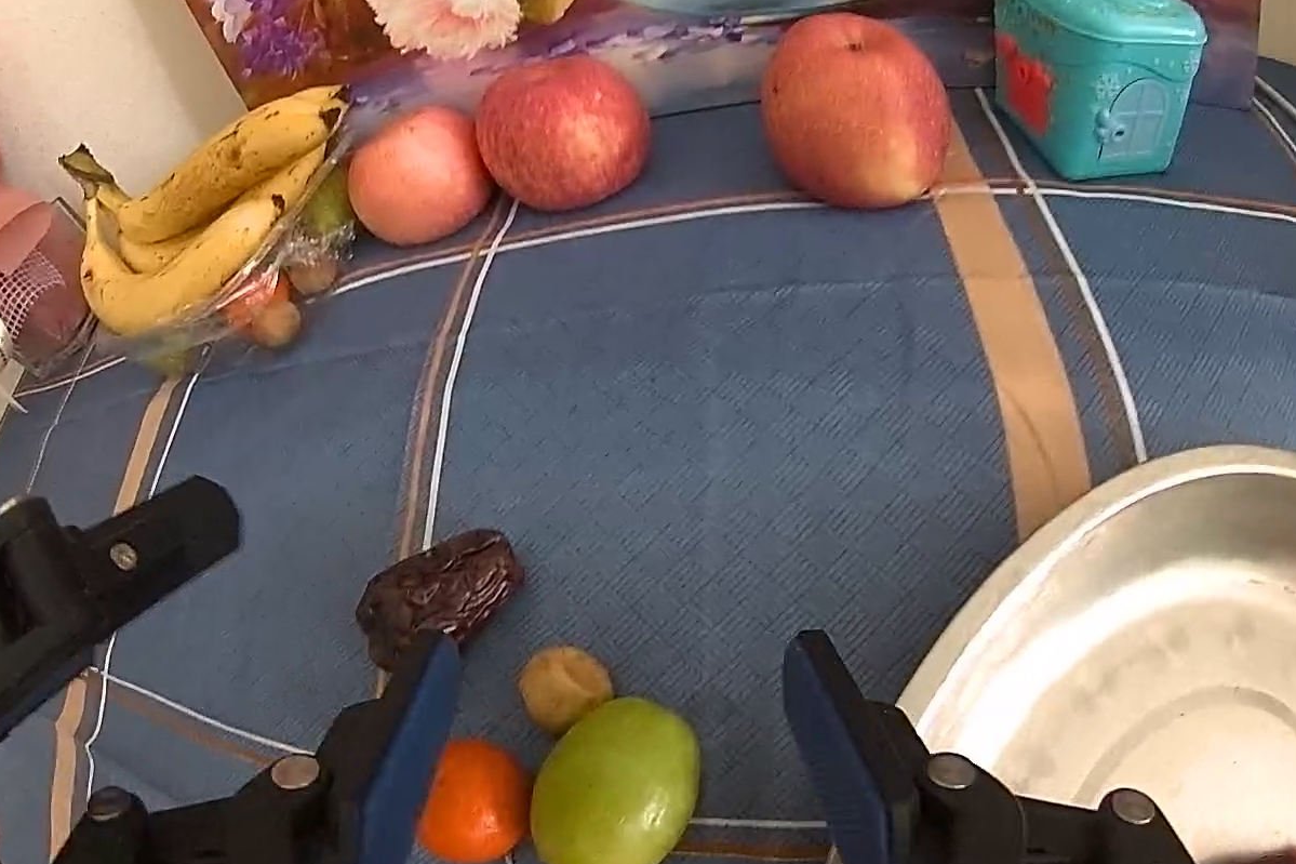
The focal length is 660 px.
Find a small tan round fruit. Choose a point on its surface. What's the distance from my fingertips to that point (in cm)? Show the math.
Where the fingertips would meet: at (621, 655), depth ≈ 12.9 cm
Small tan round fruit: at (561, 683), depth ≈ 16.9 cm
Forward = object depth - fingertip depth = 16.9 - 12.9 = 4.0 cm
Right of the fingertips ≈ -1.5 cm
Down from the fingertips ≈ 2.0 cm
Straight-line distance = sqrt(forward^2 + right^2 + down^2) = sqrt(4.0^2 + (-1.5)^2 + 2.0^2) = 4.7 cm
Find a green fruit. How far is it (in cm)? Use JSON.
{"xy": [615, 791], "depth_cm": 14.1}
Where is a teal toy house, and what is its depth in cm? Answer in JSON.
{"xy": [1095, 49], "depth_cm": 15.5}
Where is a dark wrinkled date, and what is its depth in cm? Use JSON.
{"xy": [453, 586], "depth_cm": 19.0}
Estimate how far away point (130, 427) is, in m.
0.34
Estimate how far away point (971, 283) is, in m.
0.20
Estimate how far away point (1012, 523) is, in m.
0.16
